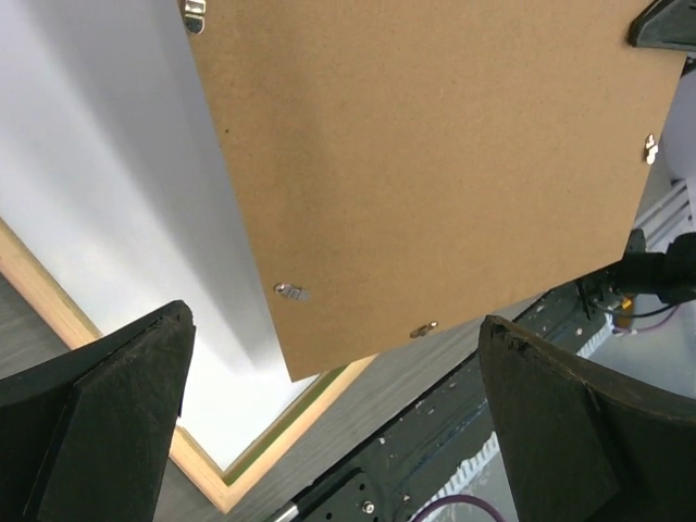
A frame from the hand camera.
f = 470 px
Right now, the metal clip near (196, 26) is fourteen centimetres from the gripper tips.
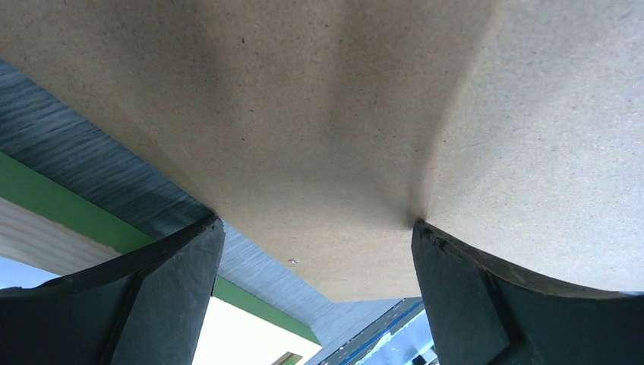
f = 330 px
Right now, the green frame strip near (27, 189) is ten centimetres from the gripper tips.
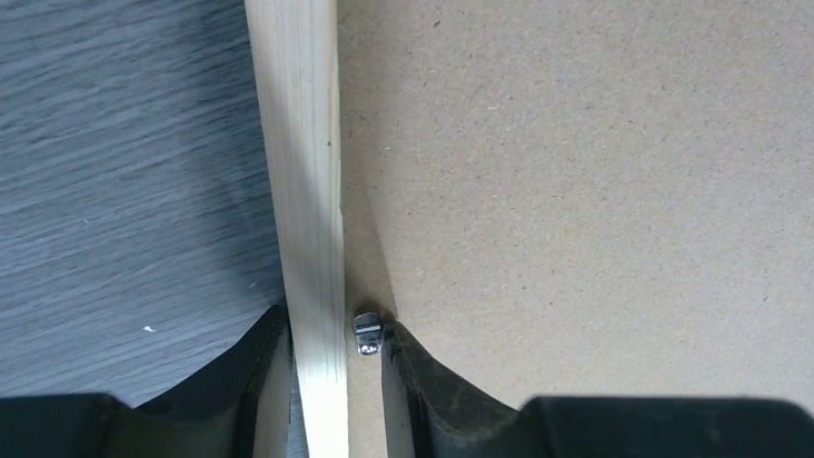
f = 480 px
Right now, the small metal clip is one centimetre from the gripper tips.
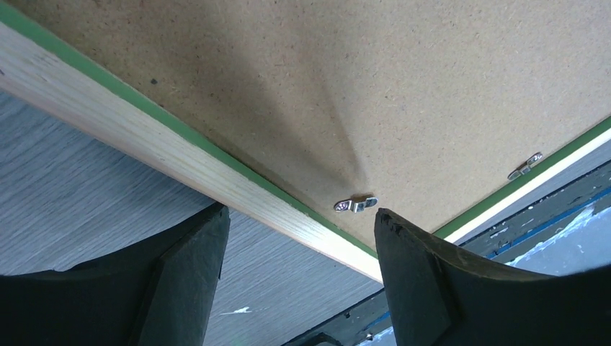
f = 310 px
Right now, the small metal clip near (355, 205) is five centimetres from the gripper tips.
